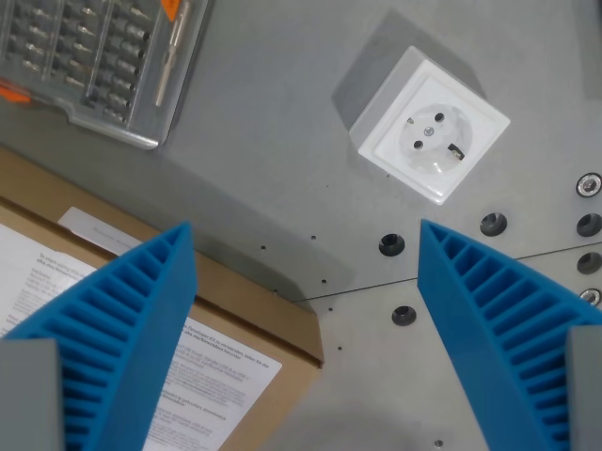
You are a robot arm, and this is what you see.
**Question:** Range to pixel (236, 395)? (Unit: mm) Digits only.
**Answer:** 379

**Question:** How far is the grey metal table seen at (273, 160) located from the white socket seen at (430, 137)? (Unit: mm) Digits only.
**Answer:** 102

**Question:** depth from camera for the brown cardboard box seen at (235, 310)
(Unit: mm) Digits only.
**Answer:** 361

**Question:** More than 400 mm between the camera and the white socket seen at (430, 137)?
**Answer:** No

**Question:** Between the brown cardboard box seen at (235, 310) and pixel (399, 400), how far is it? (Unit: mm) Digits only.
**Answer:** 182

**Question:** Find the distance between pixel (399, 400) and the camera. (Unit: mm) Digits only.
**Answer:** 465

